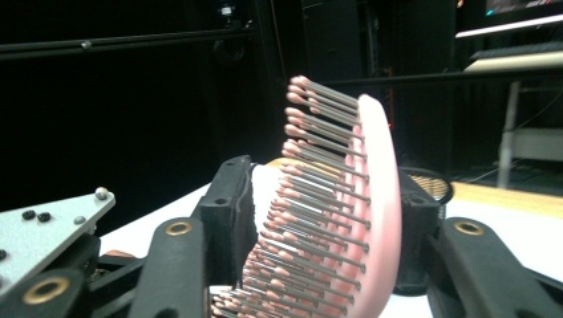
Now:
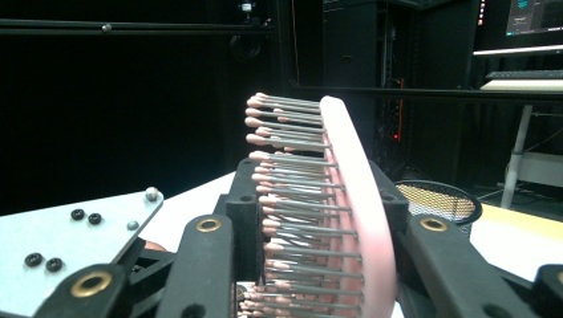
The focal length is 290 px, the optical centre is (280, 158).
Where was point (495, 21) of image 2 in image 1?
[474, 2]
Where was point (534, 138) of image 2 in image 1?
[525, 114]
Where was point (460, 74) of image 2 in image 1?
[445, 58]
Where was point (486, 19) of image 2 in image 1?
[465, 1]
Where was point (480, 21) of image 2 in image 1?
[459, 4]
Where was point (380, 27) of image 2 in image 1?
[362, 18]
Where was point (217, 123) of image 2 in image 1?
[208, 130]
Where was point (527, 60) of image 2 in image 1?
[510, 37]
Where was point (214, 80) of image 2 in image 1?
[201, 86]
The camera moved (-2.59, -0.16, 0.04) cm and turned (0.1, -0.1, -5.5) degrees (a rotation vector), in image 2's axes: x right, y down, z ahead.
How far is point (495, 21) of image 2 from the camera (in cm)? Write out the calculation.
Match in image 1: (474, 2)
Lens distortion: small
With the camera's turn undone = (474, 2) rotated by (-0.1, 0.1, 5.5) degrees = (489, 22)
Shift in x = 489 - 495 = -6 px, too small to triangulate
Depth by eye ~ 127.9 cm
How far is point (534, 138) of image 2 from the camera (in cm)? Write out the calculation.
Match in image 1: (525, 114)
Lens distortion: small
With the camera's turn undone = (525, 114) rotated by (-0.1, 0.1, 5.5) degrees = (529, 138)
Shift in x = 529 - 534 = -5 px, too small to triangulate
Depth by eye ~ 137.4 cm
